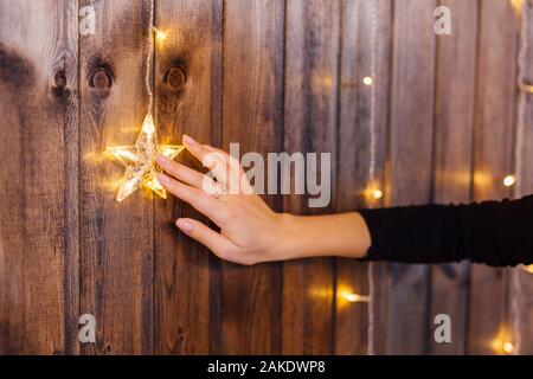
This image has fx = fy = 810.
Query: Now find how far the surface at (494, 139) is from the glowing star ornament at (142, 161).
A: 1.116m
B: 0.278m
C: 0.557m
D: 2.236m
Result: C
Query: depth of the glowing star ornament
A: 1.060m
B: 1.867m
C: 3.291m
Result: A
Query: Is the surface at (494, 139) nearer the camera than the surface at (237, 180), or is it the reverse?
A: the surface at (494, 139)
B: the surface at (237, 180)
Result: B
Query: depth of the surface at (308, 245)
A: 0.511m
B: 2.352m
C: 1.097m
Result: C
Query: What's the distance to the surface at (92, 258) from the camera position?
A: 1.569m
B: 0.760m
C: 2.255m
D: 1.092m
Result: D
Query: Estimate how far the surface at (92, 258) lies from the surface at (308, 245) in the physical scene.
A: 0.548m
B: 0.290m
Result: B
